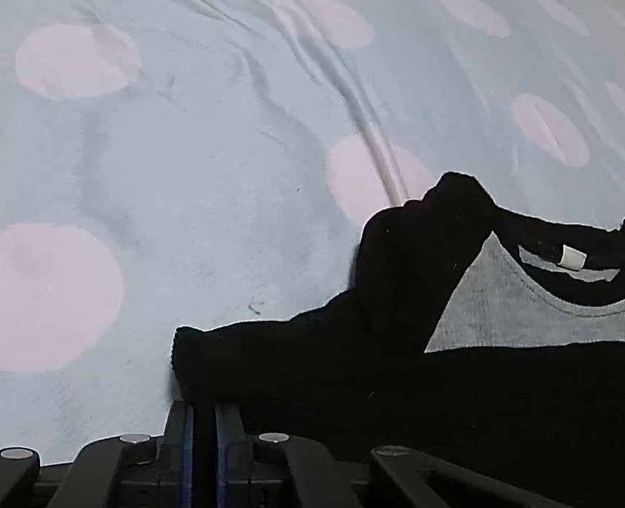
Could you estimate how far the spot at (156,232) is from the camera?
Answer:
224 mm
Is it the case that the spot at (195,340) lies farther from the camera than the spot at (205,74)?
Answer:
nope
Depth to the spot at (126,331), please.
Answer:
197 mm
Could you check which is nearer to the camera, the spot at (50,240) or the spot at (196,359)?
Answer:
the spot at (196,359)
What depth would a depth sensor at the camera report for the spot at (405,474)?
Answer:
90 mm
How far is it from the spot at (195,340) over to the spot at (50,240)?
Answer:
80 mm
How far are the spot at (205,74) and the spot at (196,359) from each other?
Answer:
175 mm
